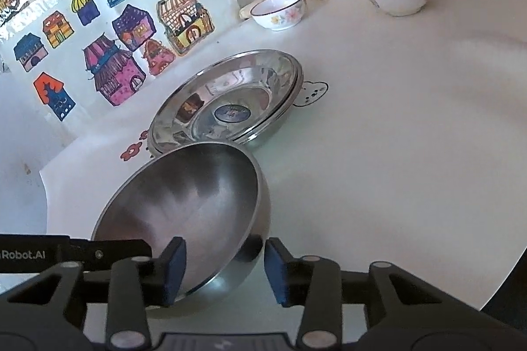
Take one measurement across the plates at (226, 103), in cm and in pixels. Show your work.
Physical span ≈ 15.9 cm
Edge pixels: (148, 137), (302, 72)
Span in pixels = √((302 - 148)² + (137 - 72)²) = 167 px
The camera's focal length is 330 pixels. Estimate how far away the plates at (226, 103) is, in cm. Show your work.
Distance = focal length × physical span / span in pixels = 330 × 15.9 / 167 = 31.4 cm
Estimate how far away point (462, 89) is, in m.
0.207
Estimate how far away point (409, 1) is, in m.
0.294
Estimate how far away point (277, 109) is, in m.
0.250
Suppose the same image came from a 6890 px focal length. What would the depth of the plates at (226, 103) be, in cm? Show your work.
Distance = focal length × physical span / span in pixels = 6890 × 15.9 / 167 = 656.0 cm
